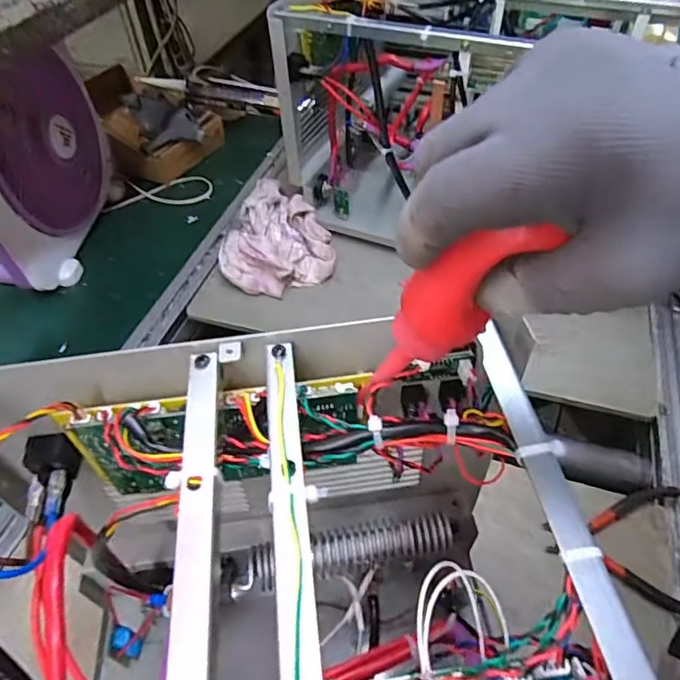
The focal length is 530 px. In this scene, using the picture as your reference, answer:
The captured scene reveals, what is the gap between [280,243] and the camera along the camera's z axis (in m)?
0.732

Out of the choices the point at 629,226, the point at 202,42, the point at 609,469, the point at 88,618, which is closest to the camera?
the point at 629,226

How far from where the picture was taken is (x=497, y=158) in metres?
0.150

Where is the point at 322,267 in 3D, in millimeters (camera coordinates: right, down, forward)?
(-25, -104, 750)

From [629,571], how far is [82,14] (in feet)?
2.421

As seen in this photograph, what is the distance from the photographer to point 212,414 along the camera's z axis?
257 mm

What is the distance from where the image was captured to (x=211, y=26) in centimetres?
156.7

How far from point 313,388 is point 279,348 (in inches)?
1.31

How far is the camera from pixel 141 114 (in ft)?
3.228

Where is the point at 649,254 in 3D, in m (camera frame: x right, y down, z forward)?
(0.089, -0.025, 0.152)

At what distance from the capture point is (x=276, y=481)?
0.229 m

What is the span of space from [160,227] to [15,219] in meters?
0.235

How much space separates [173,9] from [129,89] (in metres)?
0.183

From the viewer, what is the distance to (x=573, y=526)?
0.213 metres

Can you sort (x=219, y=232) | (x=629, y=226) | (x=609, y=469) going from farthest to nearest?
1. (x=219, y=232)
2. (x=609, y=469)
3. (x=629, y=226)

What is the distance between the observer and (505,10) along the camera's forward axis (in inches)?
24.86

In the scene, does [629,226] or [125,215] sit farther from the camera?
[125,215]

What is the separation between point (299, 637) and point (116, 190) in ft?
2.900

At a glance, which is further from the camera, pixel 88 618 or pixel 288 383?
pixel 88 618

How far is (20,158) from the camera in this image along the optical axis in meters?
0.657

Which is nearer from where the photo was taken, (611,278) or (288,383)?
(611,278)

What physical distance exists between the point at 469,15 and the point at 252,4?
116.8cm

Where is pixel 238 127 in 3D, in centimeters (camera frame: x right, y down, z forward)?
(-20.8, -43.6, 106.4)
